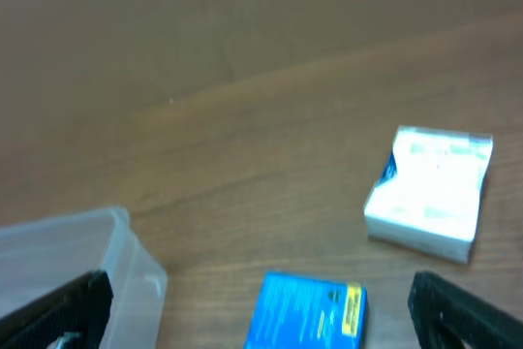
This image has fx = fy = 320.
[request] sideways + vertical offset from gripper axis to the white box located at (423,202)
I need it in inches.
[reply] Go 5.4 in to the right and 2.2 in down.
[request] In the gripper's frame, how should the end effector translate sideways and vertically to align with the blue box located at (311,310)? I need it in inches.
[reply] To center the blue box located at (311,310) on the tool axis, the gripper moves 1.6 in to the right and 4.6 in down.
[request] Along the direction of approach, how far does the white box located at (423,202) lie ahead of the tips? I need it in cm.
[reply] 15.1 cm.
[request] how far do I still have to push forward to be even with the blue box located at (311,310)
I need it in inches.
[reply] Still 3.8 in.
